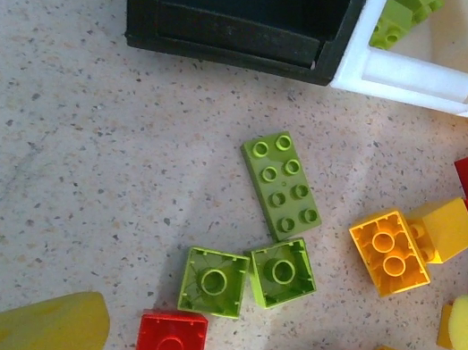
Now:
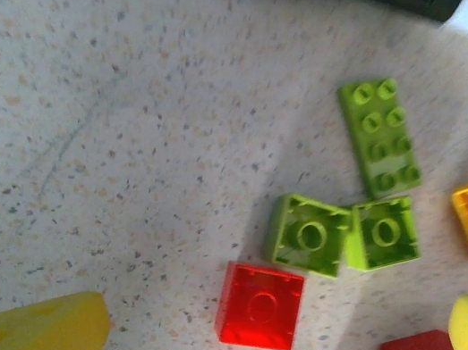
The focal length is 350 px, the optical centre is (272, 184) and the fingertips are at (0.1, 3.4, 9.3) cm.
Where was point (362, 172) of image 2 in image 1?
[266, 217]
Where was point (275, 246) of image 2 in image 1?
[179, 295]
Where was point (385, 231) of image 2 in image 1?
[284, 270]
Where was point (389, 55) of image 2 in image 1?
[289, 109]
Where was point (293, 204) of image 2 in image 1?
[196, 254]
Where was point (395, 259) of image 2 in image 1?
[295, 294]
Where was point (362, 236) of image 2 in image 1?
[260, 277]
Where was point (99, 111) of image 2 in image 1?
[17, 184]
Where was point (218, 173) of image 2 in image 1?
[133, 230]
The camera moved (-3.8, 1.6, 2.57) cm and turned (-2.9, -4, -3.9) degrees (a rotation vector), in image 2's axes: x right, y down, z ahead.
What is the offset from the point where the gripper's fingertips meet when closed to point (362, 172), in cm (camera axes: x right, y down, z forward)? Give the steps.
Match in image 1: (266, 217)
Lens distortion: small
With the camera's turn undone = (266, 217) rotated by (2.9, 4, 3.9) degrees = (289, 200)
Parallax in x = 289 - 362 = -73 px
Pixels from centre = 289 - 272 = 17 px
Depth = (focal length * move right - pixels from centre * move ahead) / parallax = (350 * (-3.8) - 17 * 2.57) / (-73) = (-1330 - 43.69) / (-73) = -1373.69 / (-73) = 18.8 cm
Right of the camera = (x - centre x) * depth / focal length = (362 - 272) * 18.8 / 350 = 4.8 cm
Down from the camera = (y - centre y) * depth / focal length = (172 - 184) * 18.8 / 350 = -0.6 cm
From the fingertips = (right, down, depth) - fingertips = (4.8, -0.6, 18.8) - (0.1, 3.4, 9.3) = (4.7, -4.0, 9.5) cm
Between the fingers? no
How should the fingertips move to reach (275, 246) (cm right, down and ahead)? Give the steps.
Match in image 1: (179, 295)
Lens distortion: small
With the camera's turn undone = (179, 295) rotated by (2.9, 4, 3.9) degrees = (199, 269)
Parallax in x = 199 - 275 = -76 px
Pixels from centre = 199 - 272 = -73 px
Depth = (focal length * move right - pixels from centre * move ahead) / parallax = (350 * (-3.8) - (-73) * 2.57) / (-76) = (-1330 - (-187.61)) / (-76) = -1142.39 / (-76) = 15.0 cm
Right of the camera = (x - centre x) * depth / focal length = (275 - 272) * 15.0 / 350 = 0.1 cm
Down from the camera = (y - centre y) * depth / focal length = (246 - 184) * 15.0 / 350 = 2.7 cm
From the fingertips = (right, down, depth) - fingertips = (0.1, 2.7, 15.0) - (0.1, 3.4, 9.3) = (0.0, -0.7, 5.7) cm
Between the fingers? no
